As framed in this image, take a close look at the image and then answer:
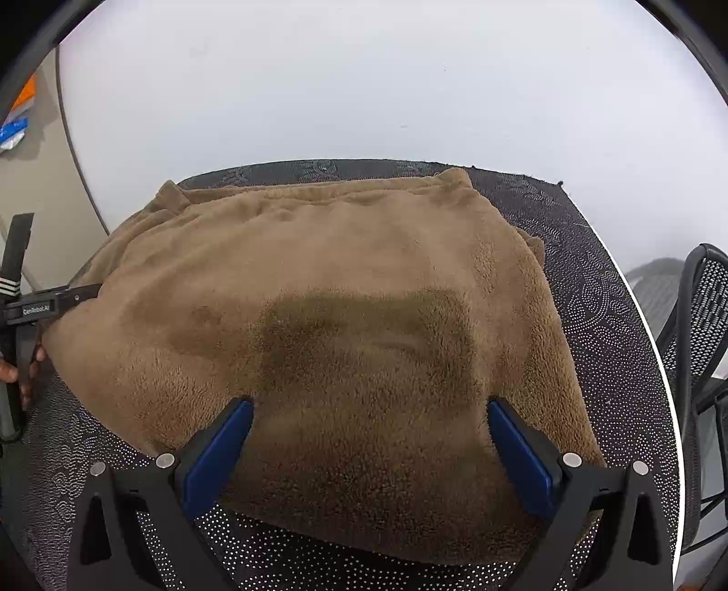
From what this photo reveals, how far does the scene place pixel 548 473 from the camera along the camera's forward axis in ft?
0.175

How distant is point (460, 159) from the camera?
380 millimetres

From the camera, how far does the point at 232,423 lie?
87 millimetres

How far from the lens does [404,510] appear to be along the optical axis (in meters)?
0.087

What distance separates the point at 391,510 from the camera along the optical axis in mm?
88

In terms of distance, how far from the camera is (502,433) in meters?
0.086

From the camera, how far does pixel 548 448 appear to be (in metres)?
0.063

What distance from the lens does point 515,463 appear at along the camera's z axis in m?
0.072
